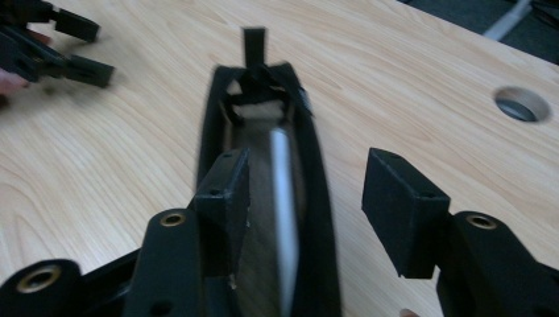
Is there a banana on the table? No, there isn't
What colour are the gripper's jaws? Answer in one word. Black
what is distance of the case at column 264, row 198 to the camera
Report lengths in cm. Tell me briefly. Roughly 22.4 cm from the viewpoint.
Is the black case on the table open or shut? Open
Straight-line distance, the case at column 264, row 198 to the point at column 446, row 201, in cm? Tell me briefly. Looks like 16.4 cm.
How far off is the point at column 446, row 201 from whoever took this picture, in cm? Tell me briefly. Looks like 7.1 cm.
